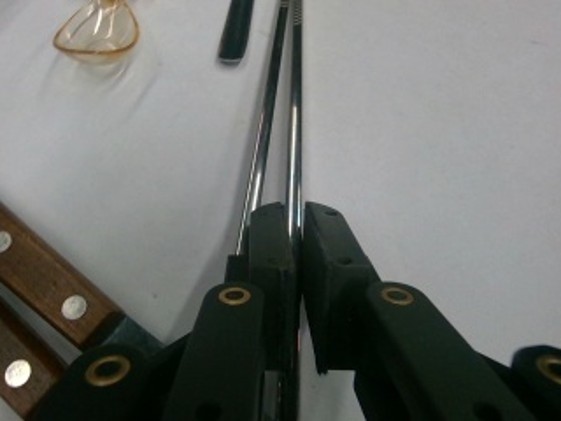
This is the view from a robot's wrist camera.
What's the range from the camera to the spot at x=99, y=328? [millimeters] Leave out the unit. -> 91
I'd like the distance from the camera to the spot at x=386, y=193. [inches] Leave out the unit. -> 4.9
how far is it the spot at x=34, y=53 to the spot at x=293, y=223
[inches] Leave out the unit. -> 4.6
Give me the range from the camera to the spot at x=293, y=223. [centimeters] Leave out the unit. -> 9.9
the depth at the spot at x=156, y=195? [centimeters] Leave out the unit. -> 11.6
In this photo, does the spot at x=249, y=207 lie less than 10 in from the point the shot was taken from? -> yes
